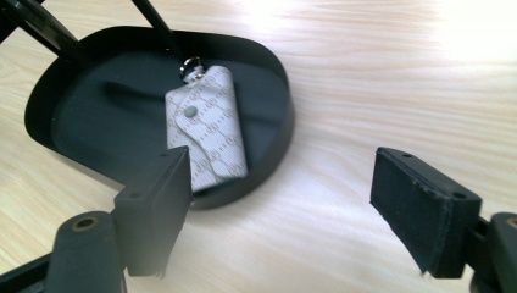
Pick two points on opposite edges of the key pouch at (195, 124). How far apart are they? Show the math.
Real size ~ 6.1 cm
Opposite edges: (167, 129), (238, 117)
Size in pixels = sqrt((238 - 167)**2 + (129 - 117)**2) = 72 px
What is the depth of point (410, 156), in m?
0.09
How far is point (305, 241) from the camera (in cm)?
17.2
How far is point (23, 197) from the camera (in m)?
0.26
